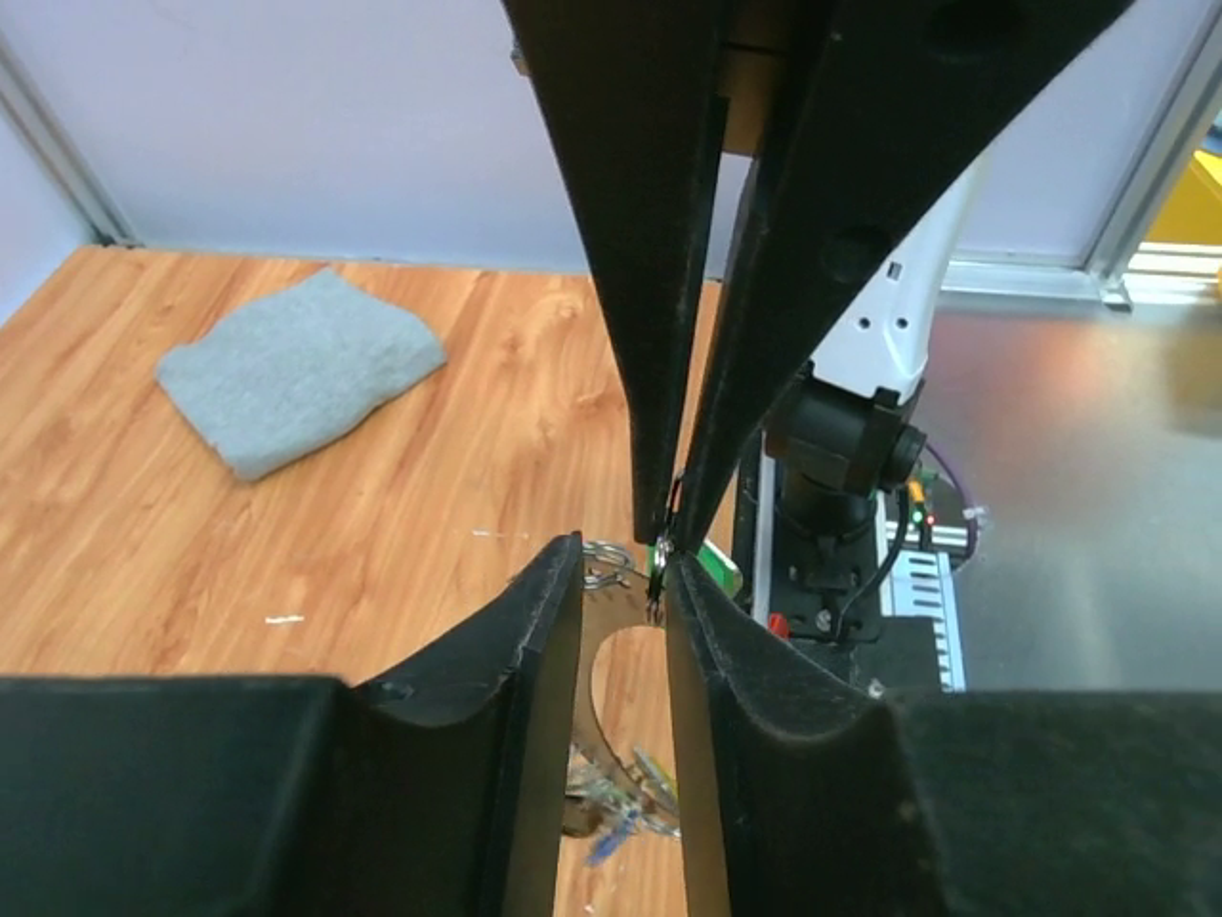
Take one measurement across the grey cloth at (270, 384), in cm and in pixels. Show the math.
Actual size ≈ 18.8 cm
Edge pixels: (197, 429), (394, 308)
Apparent size = √((394 − 197)² + (429 − 308)²) = 231 px
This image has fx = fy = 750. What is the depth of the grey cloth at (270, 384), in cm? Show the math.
Depth = focal length × actual size ÷ apparent size = 750 × 18.8 ÷ 231 = 61.0 cm
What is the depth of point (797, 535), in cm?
51.2
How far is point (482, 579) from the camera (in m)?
0.514
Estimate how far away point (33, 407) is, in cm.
63.6
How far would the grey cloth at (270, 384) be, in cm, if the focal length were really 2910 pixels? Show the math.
Depth = focal length × actual size ÷ apparent size = 2910 × 18.8 ÷ 231 = 236.8 cm
